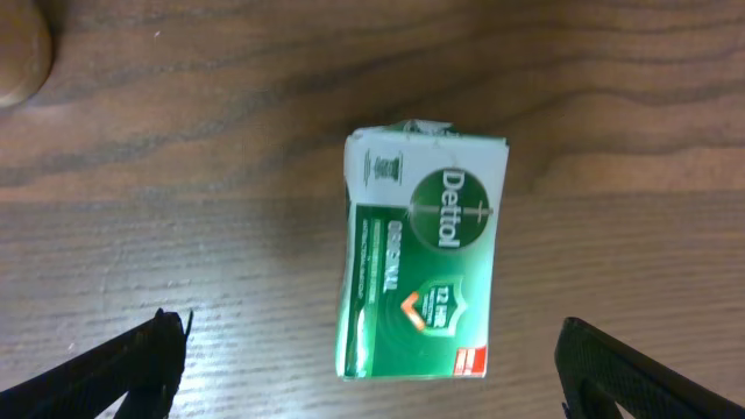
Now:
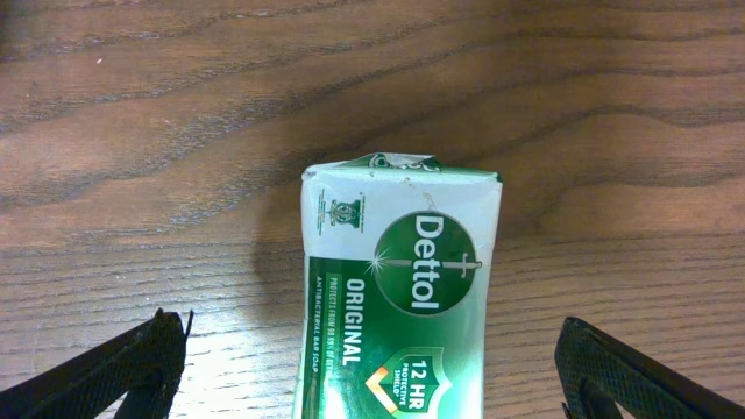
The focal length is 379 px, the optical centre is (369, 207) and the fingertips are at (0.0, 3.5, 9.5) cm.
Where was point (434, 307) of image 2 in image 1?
[456, 244]
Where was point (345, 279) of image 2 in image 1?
[386, 222]
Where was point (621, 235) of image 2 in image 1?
[597, 194]
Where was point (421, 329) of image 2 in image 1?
[445, 262]
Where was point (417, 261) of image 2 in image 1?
[443, 207]
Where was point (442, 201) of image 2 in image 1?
[463, 160]
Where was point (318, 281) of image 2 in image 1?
[364, 223]
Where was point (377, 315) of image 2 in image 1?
[411, 251]
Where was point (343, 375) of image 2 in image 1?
[383, 300]
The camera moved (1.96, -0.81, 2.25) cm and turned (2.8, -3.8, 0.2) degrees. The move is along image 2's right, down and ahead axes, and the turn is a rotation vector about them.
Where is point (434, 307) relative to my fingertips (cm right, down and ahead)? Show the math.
Match in image 1: (456, 244)
Lens distortion: small
With the camera's turn undone = (456, 244) rotated by (-2.8, 3.8, -0.2) degrees = (484, 263)
Disparity in x = 484 - 434 = 50 px
Pixels from centre = 484 - 369 = 115 px
Depth = (focal length * move right - pixels from centre * move ahead) / disparity = (379 * 1.96 - 115 * 2.25) / 50 = (742.84 - 258.75) / 50 = 484.09 / 50 = 9.7 cm
Right of the camera = (x - centre x) * depth / focal length = (434 - 369) * 9.7 / 379 = 1.7 cm
Down from the camera = (y - centre y) * depth / focal length = (307 - 207) * 9.7 / 379 = 2.6 cm
From the fingertips = (right, down, depth) - fingertips = (1.7, 2.6, 9.7) - (0.0, 3.5, 9.5) = (1.7, -0.9, 0.2) cm
Between the fingers? maybe
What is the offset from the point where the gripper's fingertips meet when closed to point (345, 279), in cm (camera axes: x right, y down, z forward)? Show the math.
Match in image 1: (386, 222)
Lens distortion: small
With the camera's turn undone = (386, 222) rotated by (-2.8, 3.8, -0.2) degrees = (411, 241)
Disparity in x = 411 - 345 = 66 px
Pixels from centre = 411 - 369 = 42 px
Depth = (focal length * move right - pixels from centre * move ahead) / disparity = (379 * 1.96 - 42 * 2.25) / 66 = (742.84 - 94.5) / 66 = 648.34 / 66 = 9.8 cm
Right of the camera = (x - centre x) * depth / focal length = (345 - 369) * 9.8 / 379 = -0.6 cm
Down from the camera = (y - centre y) * depth / focal length = (279 - 207) * 9.8 / 379 = 1.9 cm
From the fingertips = (right, down, depth) - fingertips = (-0.6, 1.9, 9.8) - (0.0, 3.5, 9.5) = (-0.6, -1.6, 0.3) cm
Between the fingers? maybe
